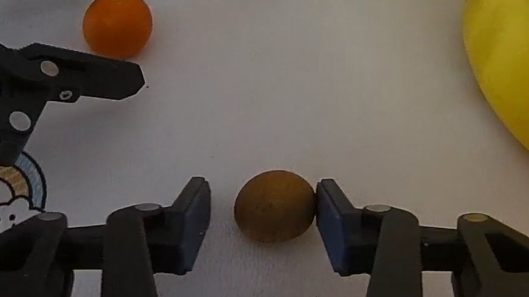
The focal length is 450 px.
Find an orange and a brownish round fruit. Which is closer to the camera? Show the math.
Orange: pixel (116, 25), depth ≈ 19.1 cm
Brownish round fruit: pixel (275, 206), depth ≈ 14.8 cm
Comparison: 14.8 < 19.1
Answer: brownish round fruit
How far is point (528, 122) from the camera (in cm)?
18.5
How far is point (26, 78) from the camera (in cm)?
12.7
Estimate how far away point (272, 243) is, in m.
0.153
